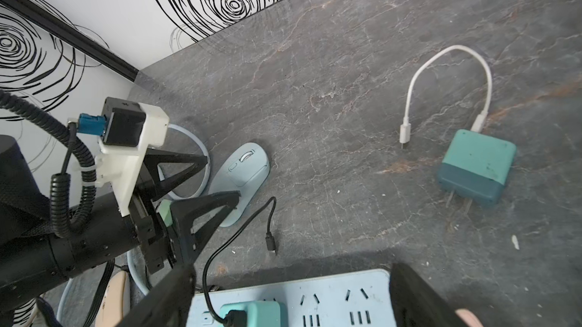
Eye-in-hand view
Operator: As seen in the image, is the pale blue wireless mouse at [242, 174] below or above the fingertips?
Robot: Above.
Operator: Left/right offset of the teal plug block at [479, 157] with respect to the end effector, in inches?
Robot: Right: 5.6 in.
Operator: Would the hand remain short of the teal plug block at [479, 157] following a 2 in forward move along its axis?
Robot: Yep.
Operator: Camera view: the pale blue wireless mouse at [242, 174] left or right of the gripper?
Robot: Left.
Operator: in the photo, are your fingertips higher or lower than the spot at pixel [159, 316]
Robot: Higher.
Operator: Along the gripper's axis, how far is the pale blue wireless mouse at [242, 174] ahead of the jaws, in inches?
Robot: 7.8 in.
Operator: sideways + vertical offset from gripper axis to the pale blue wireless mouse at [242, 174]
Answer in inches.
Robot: Left: 2.5 in, then down: 4.0 in.
